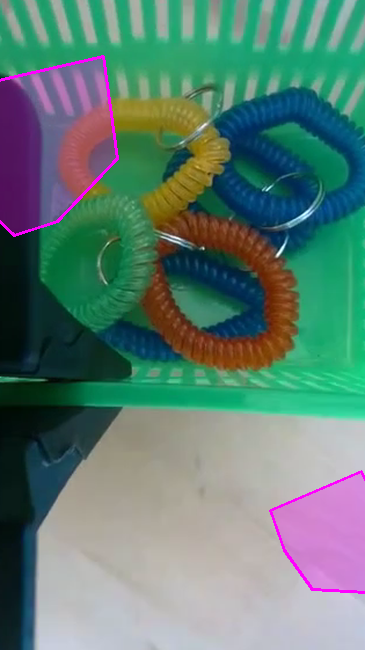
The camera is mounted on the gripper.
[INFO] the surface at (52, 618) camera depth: 13.1 centimeters
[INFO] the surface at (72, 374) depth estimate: 6.9 centimeters
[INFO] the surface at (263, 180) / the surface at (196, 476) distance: 11.4 centimeters
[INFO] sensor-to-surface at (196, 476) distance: 13.5 centimeters
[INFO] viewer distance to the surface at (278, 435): 13.6 centimeters
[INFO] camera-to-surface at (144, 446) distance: 13.6 centimeters
